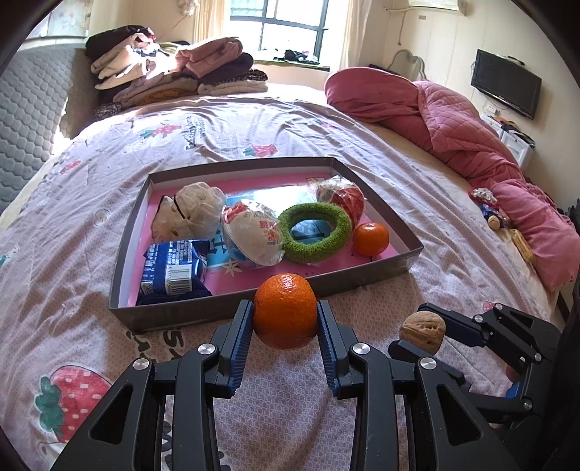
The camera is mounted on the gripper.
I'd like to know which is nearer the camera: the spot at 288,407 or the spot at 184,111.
It's the spot at 288,407.

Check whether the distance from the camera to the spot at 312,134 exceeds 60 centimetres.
No.

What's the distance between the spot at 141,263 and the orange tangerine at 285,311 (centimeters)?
Estimated: 17.7 centimetres.

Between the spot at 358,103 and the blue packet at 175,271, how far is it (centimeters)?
~86.6 centimetres

